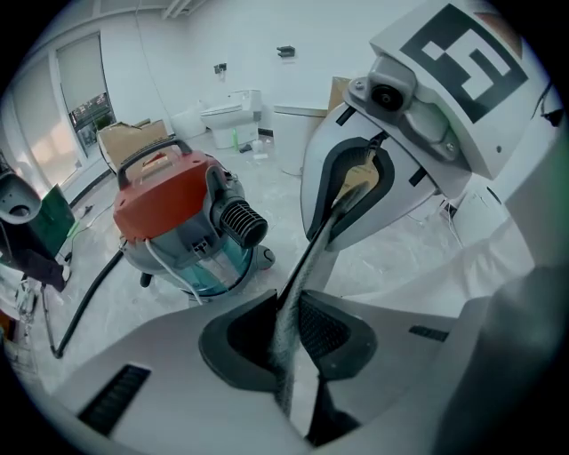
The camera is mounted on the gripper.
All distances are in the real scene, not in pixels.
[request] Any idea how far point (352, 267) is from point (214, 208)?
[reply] 58.6 cm.
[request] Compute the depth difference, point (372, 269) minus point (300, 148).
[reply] -27.1 cm.
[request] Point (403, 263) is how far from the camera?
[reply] 54.8 cm.
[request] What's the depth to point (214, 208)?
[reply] 17.3 cm.
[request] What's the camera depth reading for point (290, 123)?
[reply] 67.5 cm.
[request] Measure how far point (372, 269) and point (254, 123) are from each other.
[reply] 183.3 cm.
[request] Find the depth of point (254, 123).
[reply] 138.7 cm.
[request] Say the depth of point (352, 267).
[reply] 54.4 cm.
